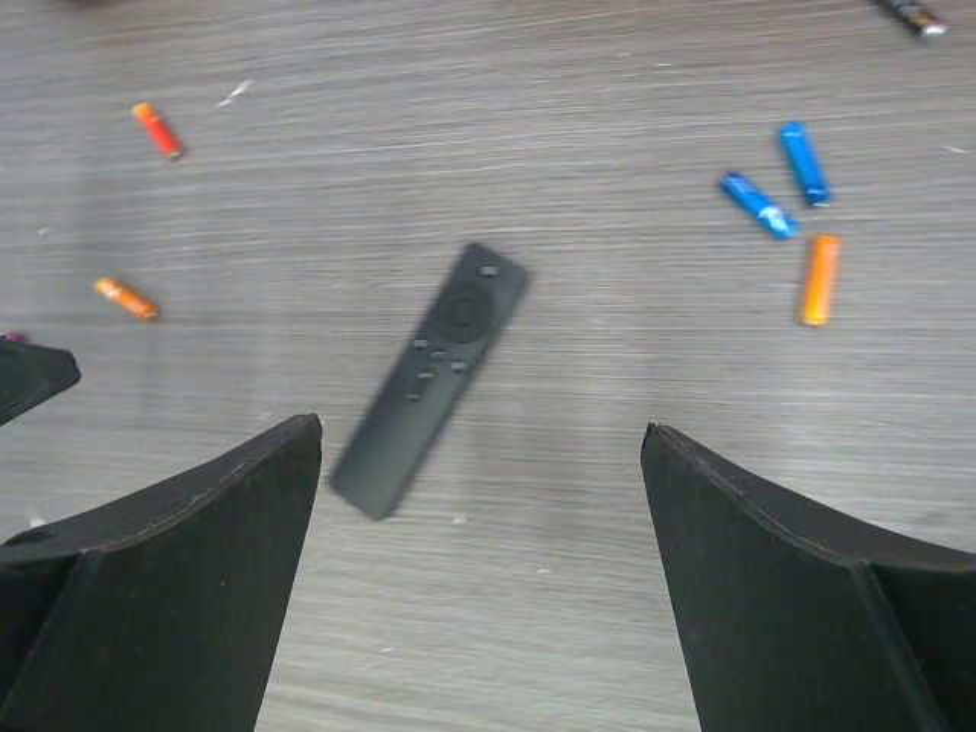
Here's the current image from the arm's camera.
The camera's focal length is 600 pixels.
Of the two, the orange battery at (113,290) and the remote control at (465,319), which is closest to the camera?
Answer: The remote control.
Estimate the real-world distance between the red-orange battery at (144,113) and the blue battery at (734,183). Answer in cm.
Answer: About 35.2 cm.
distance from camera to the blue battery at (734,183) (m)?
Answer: About 0.285 m.
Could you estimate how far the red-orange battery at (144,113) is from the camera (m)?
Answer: About 0.371 m.
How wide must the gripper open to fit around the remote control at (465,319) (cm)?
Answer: About 3.7 cm.
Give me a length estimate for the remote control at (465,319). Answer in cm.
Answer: About 14.9 cm.
